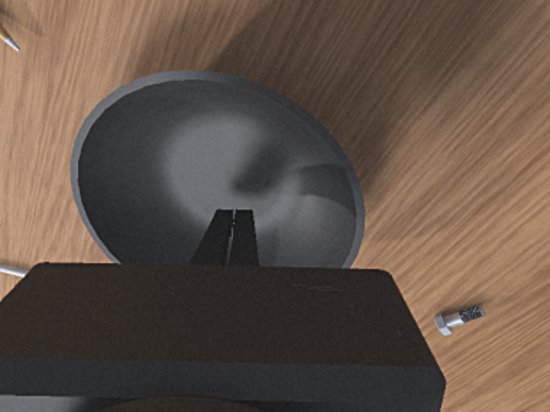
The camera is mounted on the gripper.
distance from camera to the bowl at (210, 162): 6.9 in
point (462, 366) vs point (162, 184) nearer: point (162, 184)
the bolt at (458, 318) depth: 8.0 in
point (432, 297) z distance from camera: 8.1 in
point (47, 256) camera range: 9.2 in
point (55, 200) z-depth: 8.2 in
